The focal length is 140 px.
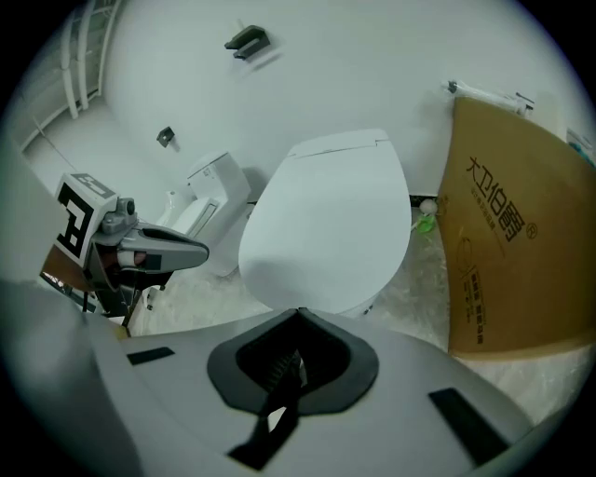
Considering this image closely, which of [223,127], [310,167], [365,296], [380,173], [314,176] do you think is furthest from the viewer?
[223,127]

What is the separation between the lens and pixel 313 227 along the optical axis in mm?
256

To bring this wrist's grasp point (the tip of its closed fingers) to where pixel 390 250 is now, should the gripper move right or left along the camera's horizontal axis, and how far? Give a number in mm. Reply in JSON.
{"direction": "right", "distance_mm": 135}

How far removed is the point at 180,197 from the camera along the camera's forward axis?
1.231 metres

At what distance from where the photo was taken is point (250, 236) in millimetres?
309

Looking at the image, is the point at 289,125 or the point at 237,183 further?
the point at 237,183

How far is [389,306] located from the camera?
502mm

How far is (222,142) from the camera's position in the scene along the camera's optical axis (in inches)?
32.39

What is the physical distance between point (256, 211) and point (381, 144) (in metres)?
0.434

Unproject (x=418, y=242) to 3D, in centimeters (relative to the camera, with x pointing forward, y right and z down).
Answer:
(60.7, 62.0, 0.9)

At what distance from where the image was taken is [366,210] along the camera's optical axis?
0.774 feet

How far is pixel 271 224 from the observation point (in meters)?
0.304

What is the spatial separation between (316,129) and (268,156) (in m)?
0.369

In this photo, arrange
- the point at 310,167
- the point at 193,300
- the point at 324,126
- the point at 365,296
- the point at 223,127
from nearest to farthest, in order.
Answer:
the point at 365,296 < the point at 310,167 < the point at 324,126 < the point at 223,127 < the point at 193,300

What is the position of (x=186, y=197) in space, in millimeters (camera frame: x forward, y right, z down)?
(1330, -1292, -494)

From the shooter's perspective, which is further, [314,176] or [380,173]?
[314,176]

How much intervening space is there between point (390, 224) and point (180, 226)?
947mm

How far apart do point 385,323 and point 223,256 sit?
0.958 m

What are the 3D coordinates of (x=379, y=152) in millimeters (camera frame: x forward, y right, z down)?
(333, 229, -254)

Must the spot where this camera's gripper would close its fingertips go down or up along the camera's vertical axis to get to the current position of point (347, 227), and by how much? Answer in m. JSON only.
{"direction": "up", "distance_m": 0.075}

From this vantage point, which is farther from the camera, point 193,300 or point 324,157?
point 193,300

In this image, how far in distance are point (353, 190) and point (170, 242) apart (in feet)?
1.051

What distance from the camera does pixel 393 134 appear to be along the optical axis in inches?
19.74

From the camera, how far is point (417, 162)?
21.57 inches

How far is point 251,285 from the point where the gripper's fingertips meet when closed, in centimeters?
14.3

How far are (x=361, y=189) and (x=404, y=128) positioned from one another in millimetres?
574

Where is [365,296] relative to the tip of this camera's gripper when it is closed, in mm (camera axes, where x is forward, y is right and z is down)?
(52, 88, 16)
